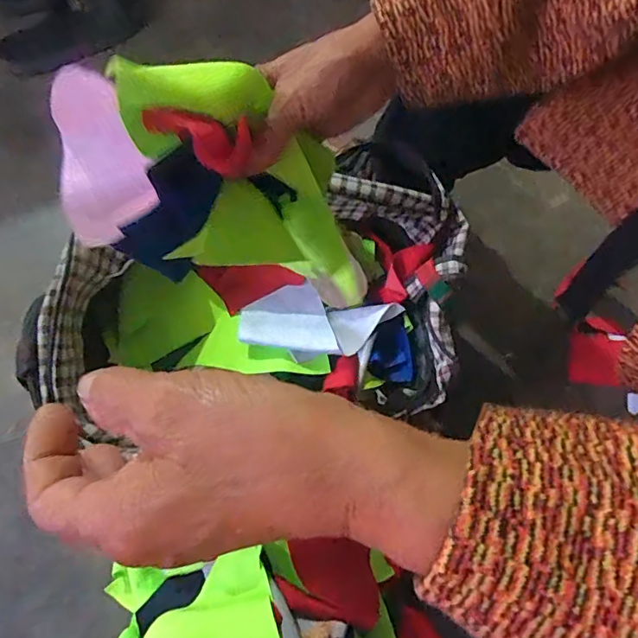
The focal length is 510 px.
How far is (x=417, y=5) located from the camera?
30.4cm

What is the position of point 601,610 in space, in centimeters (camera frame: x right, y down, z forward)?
(7.4, 7.6, 13.3)

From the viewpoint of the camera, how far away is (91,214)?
360 millimetres

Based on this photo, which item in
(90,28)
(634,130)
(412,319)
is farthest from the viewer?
(90,28)

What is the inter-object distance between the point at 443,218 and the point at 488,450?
45.6 cm

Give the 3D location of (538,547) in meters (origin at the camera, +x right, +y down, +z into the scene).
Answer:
(0.058, 0.061, 0.136)

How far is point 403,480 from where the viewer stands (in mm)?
142

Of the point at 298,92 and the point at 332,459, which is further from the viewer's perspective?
the point at 298,92

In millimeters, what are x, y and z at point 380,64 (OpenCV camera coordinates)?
(39, -160, 322)

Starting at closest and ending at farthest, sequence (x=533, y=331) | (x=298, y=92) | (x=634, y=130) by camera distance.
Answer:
(x=298, y=92)
(x=634, y=130)
(x=533, y=331)

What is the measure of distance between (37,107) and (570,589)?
936mm

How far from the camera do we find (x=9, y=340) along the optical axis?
0.727 m

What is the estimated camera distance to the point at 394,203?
0.560 m

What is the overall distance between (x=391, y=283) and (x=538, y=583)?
502 millimetres

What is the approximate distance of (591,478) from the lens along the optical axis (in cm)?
14.8

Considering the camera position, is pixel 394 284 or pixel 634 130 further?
pixel 394 284

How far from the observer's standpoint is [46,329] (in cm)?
50.0

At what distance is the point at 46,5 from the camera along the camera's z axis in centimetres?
95.3

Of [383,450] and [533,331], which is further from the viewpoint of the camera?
[533,331]

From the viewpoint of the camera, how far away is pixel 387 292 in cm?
62.3

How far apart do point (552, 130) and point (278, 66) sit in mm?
222

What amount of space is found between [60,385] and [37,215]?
41.9 cm

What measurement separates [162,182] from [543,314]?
23.06 inches
